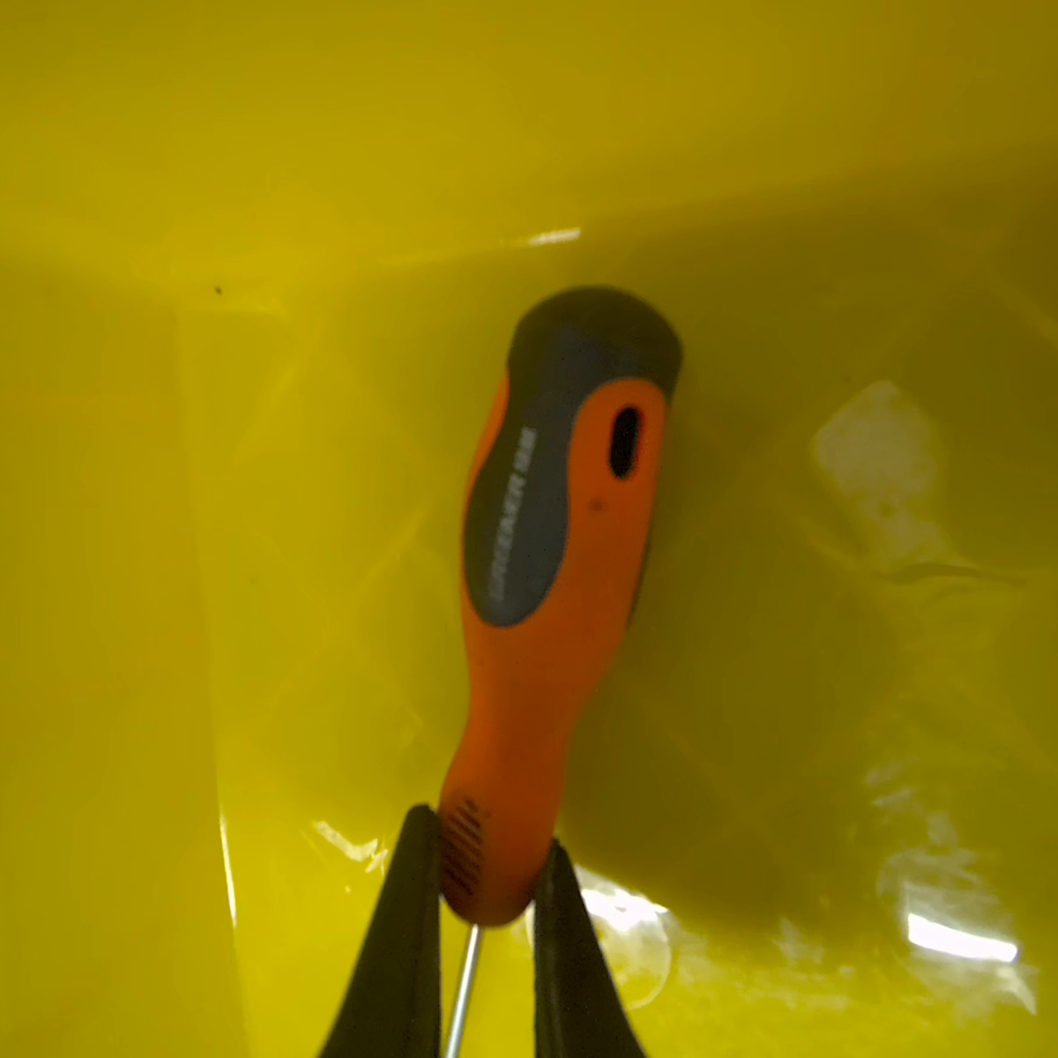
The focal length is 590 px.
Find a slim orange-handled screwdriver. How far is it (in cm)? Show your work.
Position in the image: (573, 438)
Edges: (461, 592), (627, 622)
Size in pixels = sqrt((627 - 461)^2 + (622 - 592)^2) = 169 px
Physical size ≈ 2.2 cm
Depth = focal length * physical size / size in pixels = 590 * 2.2 / 169 = 7.7 cm
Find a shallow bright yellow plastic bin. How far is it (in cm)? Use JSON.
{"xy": [126, 266], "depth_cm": 9.9}
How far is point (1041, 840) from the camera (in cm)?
7.9
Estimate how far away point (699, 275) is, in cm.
8.0
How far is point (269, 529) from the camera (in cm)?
11.1
